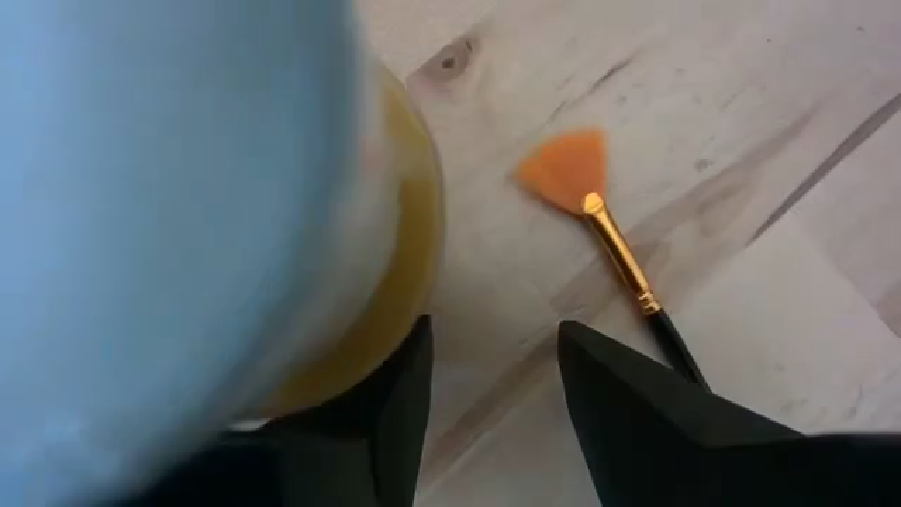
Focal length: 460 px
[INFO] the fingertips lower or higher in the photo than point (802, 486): higher
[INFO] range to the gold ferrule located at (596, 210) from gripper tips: 37 millimetres
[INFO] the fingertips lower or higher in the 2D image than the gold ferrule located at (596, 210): lower
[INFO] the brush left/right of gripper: right
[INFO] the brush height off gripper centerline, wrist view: up 38 millimetres
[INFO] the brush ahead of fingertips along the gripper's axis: 7 millimetres
